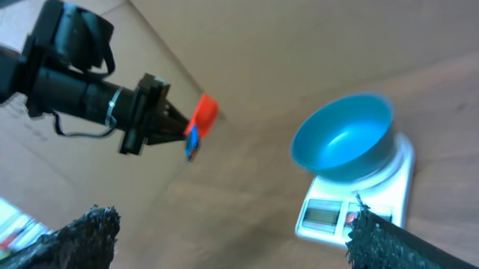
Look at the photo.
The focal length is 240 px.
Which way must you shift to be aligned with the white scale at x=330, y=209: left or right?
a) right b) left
a
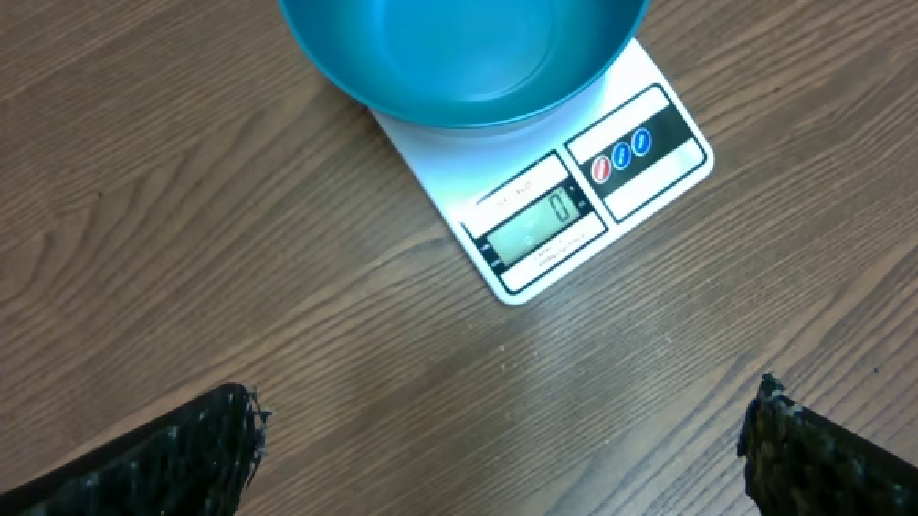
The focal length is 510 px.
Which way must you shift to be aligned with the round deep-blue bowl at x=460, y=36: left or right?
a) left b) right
a
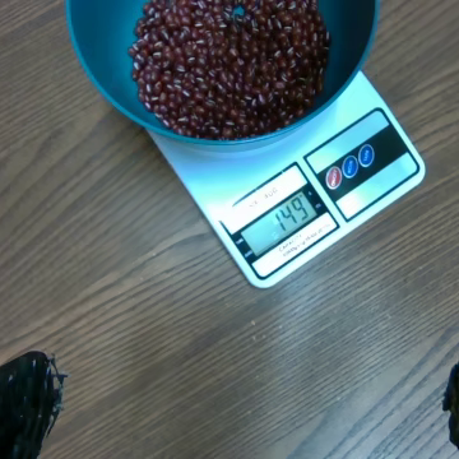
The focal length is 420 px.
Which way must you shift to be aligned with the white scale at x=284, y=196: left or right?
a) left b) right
b
